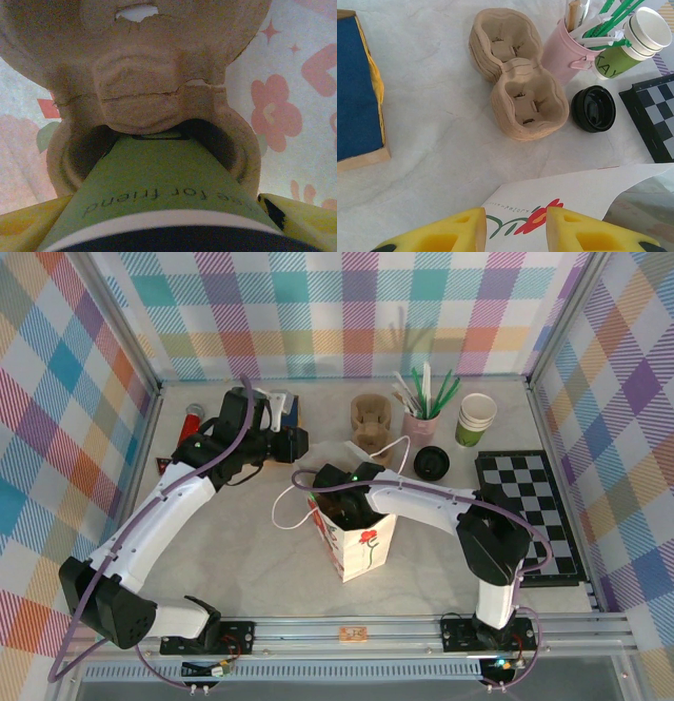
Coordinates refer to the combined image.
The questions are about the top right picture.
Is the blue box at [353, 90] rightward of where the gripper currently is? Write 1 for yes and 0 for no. 0
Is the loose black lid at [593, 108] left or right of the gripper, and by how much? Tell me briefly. Looks like 15.8 centimeters right.
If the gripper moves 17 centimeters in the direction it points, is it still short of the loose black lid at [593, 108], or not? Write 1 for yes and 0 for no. 1
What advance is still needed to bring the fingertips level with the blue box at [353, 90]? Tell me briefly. Approx. 22.7 centimeters.
